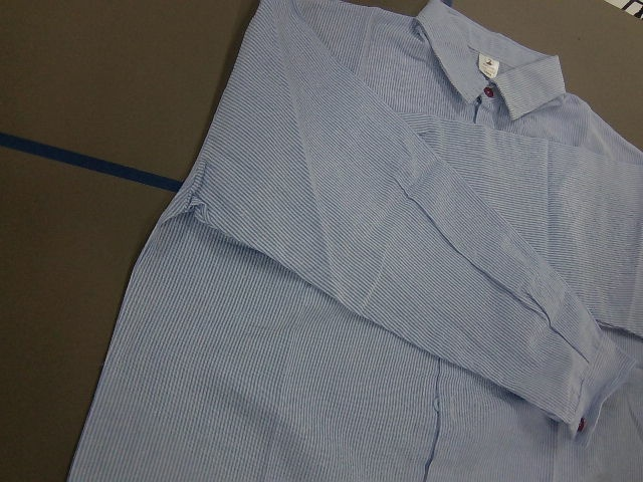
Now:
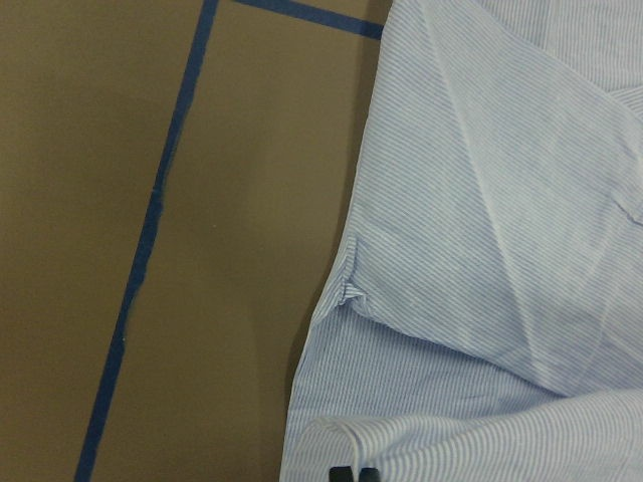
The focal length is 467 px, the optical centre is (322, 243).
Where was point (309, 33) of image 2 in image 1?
[27, 161]
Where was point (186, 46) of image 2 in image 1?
out of view
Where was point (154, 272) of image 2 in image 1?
out of view
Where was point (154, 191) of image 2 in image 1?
out of view
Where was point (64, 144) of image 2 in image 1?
out of view
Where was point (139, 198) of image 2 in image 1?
out of view
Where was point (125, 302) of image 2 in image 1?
out of view
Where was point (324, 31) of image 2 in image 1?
[41, 160]
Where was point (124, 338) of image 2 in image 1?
out of view
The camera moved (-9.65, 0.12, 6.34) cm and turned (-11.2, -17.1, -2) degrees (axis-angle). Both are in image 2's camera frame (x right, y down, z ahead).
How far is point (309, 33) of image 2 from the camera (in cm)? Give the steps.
In image 1: (27, 161)
Lens distortion: small
Without the rotation = (27, 161) rotated by (11.2, 17.1, 2) degrees = (190, 72)
Shift in x = 190 − 309 = -119 px
Pixels from centre = 190 − 322 = -132 px
Depth = (focal length × move right − pixels from centre × move ahead) ÷ shift = (467 × (-9.65) − (-132) × 6.34) ÷ (-119) = (-4506.55 − (-836.88)) ÷ (-119) = -3669.67 ÷ (-119) = 30.8 cm
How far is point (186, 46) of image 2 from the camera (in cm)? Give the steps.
In image 1: out of view, so can't triangulate
Depth ≈ 30.2 cm
